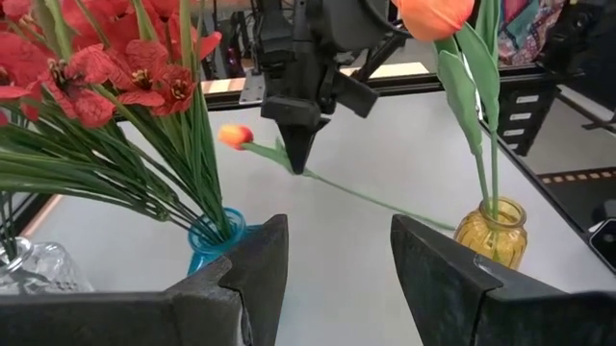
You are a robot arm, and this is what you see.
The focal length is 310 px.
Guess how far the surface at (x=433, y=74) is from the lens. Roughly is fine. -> 71 cm.
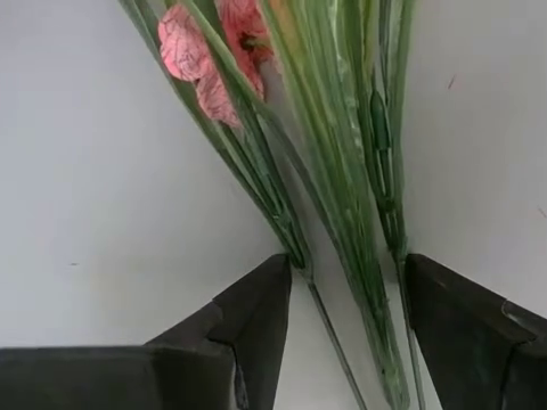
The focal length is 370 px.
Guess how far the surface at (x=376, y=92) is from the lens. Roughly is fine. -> 10 cm.
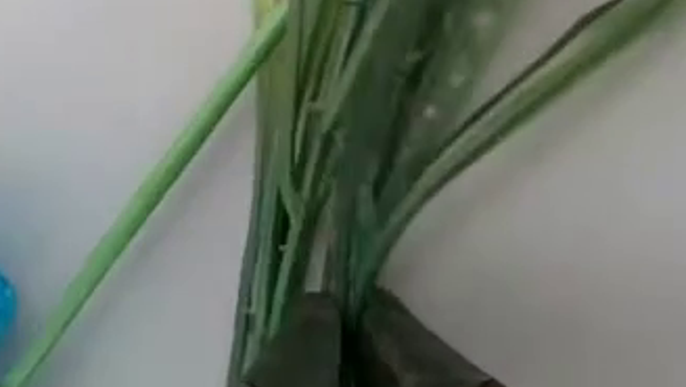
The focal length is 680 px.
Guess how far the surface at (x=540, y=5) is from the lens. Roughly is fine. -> 10 cm.
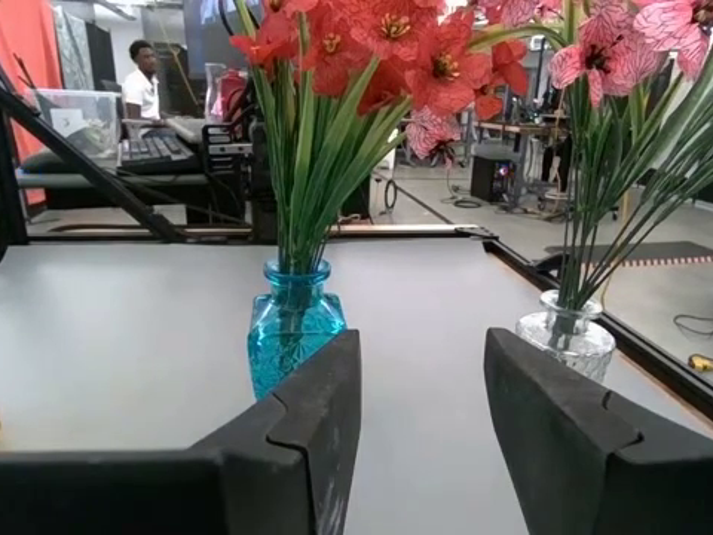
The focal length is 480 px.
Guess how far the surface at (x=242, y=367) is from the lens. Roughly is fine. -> 44 cm.
